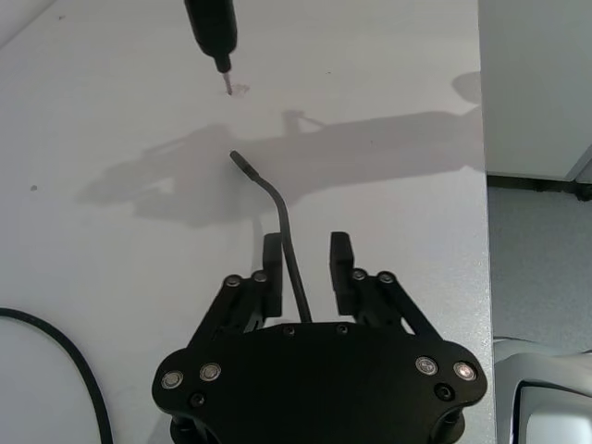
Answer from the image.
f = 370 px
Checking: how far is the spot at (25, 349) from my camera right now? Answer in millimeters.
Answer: 238 millimeters.
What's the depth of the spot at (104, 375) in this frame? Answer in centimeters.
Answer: 22.1 centimeters.
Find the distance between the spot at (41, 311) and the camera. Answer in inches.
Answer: 9.8 inches.
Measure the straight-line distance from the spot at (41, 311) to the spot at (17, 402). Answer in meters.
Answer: 0.058 meters.
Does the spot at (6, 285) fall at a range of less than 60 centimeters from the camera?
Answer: Yes.
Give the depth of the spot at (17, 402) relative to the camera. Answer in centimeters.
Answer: 21.2 centimeters.
